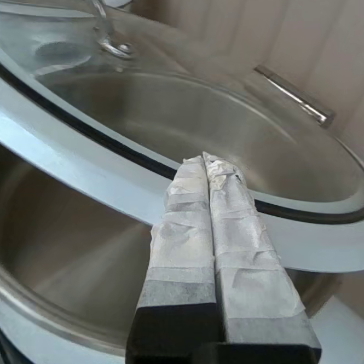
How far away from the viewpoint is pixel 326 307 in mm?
250

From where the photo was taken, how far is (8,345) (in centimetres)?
27.0

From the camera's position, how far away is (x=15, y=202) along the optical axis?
1.086 ft

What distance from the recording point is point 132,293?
315 millimetres

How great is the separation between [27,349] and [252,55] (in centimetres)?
46.2

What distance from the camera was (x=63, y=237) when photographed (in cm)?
34.0

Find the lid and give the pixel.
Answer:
[55, 150]

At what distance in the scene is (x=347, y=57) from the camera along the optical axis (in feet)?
1.32

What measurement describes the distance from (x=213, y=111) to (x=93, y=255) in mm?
210

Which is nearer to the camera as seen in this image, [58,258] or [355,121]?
[58,258]

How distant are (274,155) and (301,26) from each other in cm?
17.9

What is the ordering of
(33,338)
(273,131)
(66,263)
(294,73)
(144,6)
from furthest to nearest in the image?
(144,6) → (294,73) → (273,131) → (66,263) → (33,338)

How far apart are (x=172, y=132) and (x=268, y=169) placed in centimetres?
12.1

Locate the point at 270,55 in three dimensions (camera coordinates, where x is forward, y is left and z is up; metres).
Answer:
(0.490, -0.123, 0.178)

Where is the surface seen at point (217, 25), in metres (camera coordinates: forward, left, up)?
(0.559, -0.055, 0.251)

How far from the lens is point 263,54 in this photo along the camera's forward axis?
0.50 m

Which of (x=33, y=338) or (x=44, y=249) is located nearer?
(x=33, y=338)

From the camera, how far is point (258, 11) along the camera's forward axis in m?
0.49
